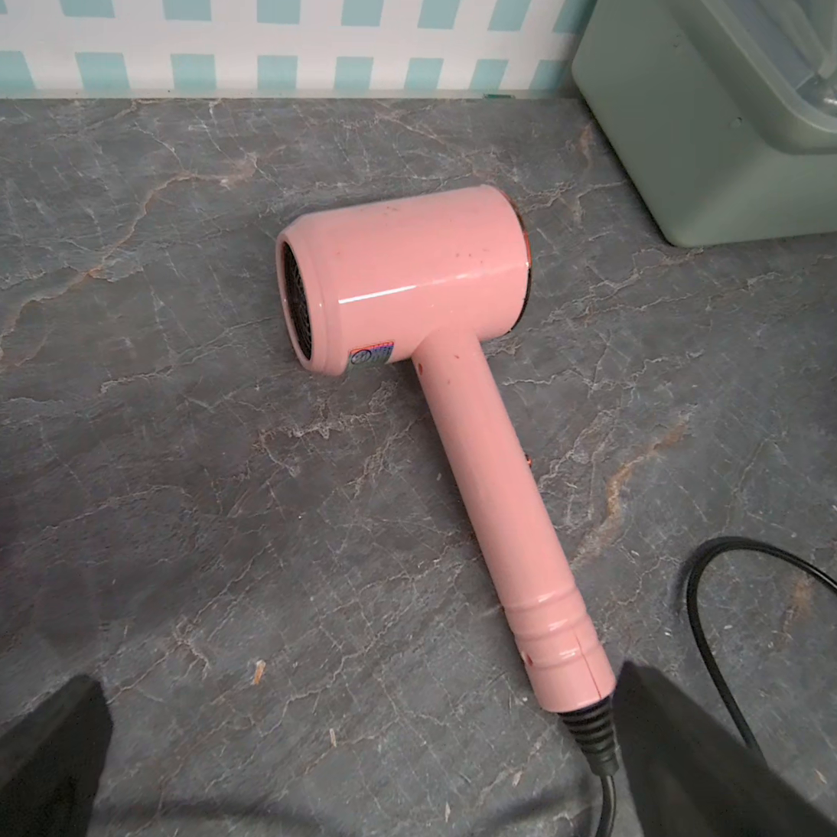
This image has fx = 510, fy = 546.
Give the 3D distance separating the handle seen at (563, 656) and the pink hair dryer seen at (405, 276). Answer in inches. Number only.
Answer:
6.6
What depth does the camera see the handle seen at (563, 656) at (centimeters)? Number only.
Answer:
21.3
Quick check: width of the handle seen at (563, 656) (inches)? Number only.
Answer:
1.3
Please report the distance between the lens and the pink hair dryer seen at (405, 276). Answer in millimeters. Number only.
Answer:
234
